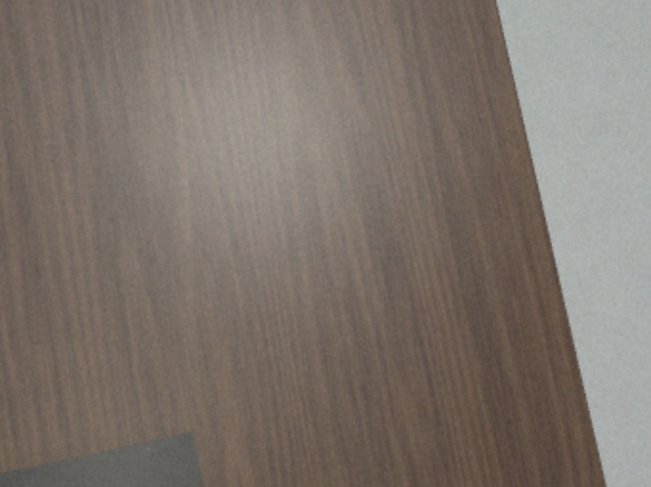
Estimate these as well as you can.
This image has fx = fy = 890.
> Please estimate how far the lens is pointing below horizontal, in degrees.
73 degrees.
